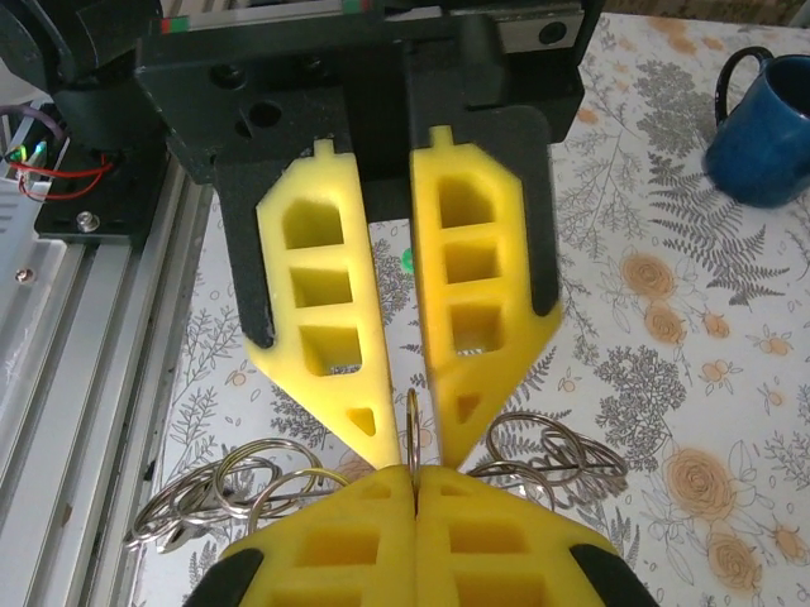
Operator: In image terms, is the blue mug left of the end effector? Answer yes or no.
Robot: no
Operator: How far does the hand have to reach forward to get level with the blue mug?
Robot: around 31.9 centimeters
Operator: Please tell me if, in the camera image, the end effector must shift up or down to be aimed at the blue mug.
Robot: up
